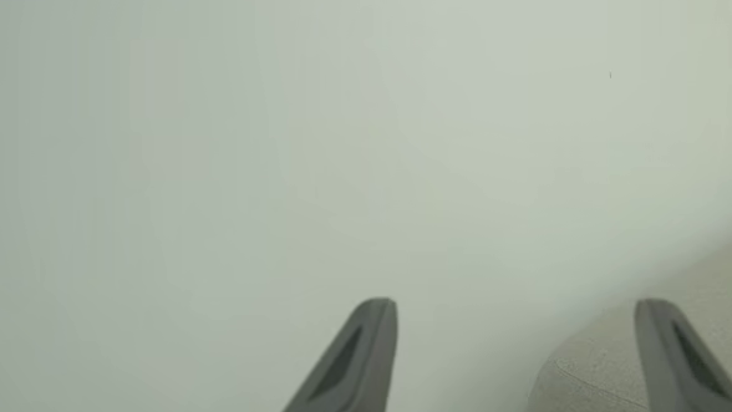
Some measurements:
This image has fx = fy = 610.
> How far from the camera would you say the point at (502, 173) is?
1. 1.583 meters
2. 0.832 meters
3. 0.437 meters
2
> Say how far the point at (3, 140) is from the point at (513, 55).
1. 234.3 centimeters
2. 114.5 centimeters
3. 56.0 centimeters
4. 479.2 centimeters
3
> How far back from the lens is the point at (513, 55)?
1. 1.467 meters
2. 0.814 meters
2
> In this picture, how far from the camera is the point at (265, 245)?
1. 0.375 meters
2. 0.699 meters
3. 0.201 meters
2
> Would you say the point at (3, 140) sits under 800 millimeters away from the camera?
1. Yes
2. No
1
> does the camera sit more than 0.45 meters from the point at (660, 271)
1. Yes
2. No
1
